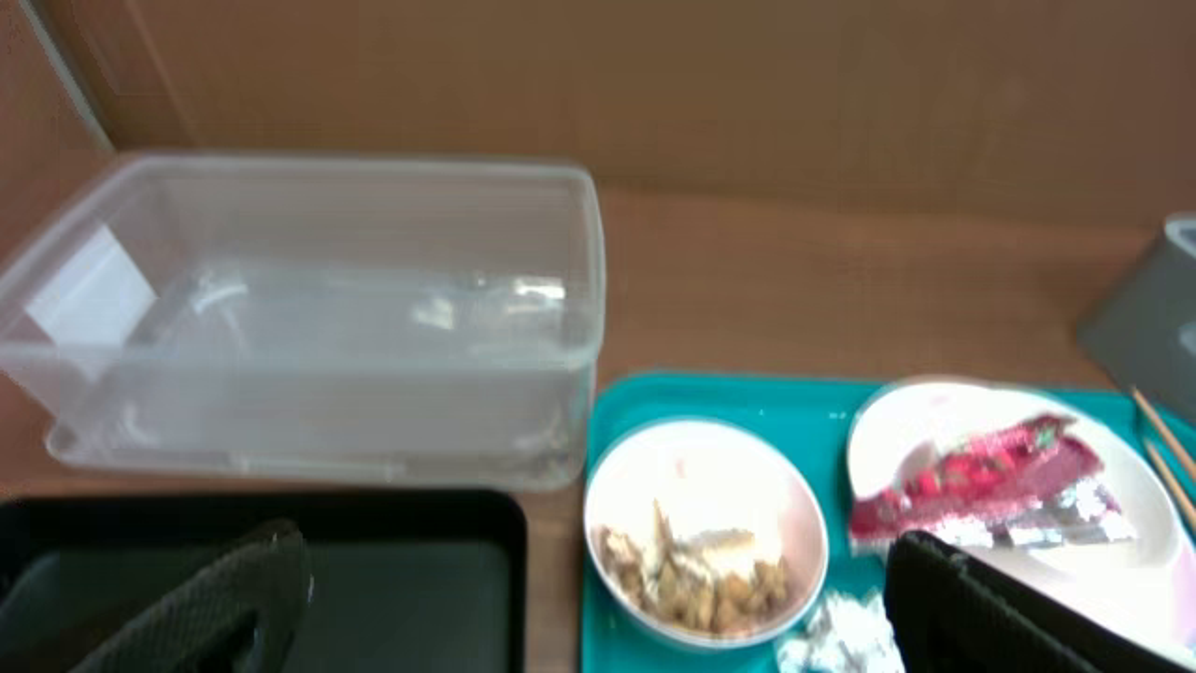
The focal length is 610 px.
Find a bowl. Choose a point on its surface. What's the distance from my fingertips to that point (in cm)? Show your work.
Where the fingertips would meet: pixel (594, 553), depth ≈ 9.5 cm
Bowl: pixel (692, 464), depth ≈ 34.9 cm
Ahead = object depth − fingertip depth = 34.9 − 9.5 = 25.4 cm
Right of the fingertips ≈ 5.4 cm
Down from the fingertips ≈ 3.8 cm
Straight-line distance = √(ahead² + right² + down²) = √(25.4² + 5.4² + 3.8²) = 26.2 cm
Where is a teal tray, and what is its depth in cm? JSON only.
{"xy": [795, 410], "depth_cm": 41.7}
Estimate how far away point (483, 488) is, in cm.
30.7
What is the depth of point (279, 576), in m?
0.087
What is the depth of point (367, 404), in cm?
32.4
